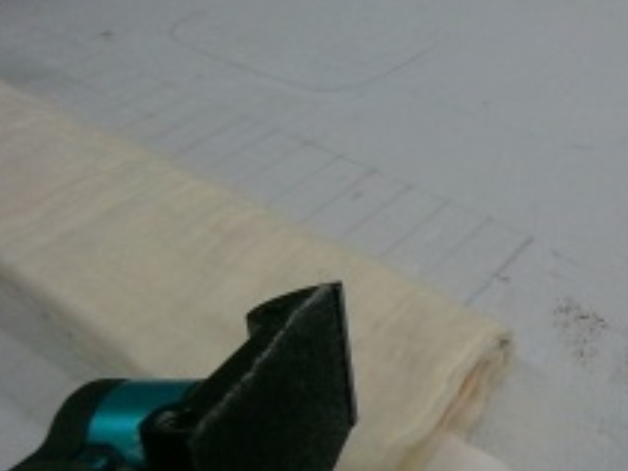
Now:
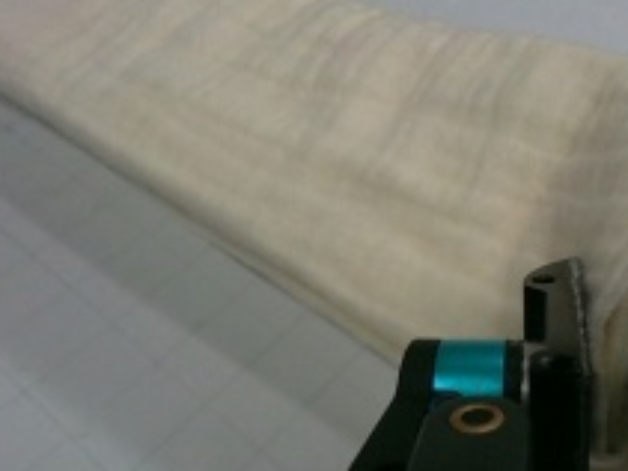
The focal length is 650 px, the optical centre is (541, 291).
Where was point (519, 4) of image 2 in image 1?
[394, 117]
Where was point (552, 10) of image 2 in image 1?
[421, 121]
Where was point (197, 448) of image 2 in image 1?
out of view
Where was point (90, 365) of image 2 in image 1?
out of view
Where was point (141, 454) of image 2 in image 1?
out of view
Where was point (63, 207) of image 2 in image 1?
out of view
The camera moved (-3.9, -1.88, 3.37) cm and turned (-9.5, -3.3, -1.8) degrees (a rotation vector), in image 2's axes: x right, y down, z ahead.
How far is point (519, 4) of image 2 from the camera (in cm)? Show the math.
Match in image 1: (394, 117)
Lens distortion: small
Without the rotation = (394, 117) rotated by (9.5, 3.3, 1.8) degrees = (433, -7)
Shift in x = 433 - 519 = -86 px
Pixels from centre = 433 - 541 = -108 px
Depth = (focal length · move right - pixels from centre · move ahead) / shift = (650 · (-3.9) - (-108) · 3.37) / (-86) = (-2535 - (-363.96)) / (-86) = -2171.04 / (-86) = 25.2 cm
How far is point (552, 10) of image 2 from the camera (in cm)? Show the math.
Match in image 1: (421, 121)
Lens distortion: small
Without the rotation = (421, 121) rotated by (9.5, 3.3, 1.8) degrees = (461, -2)
Shift in x = 461 - 552 = -91 px
Pixels from centre = 461 - 541 = -80 px
Depth = (focal length · move right - pixels from centre · move ahead) / shift = (650 · (-3.9) - (-80) · 3.37) / (-91) = (-2535 - (-269.6)) / (-91) = -2265.4 / (-91) = 24.9 cm
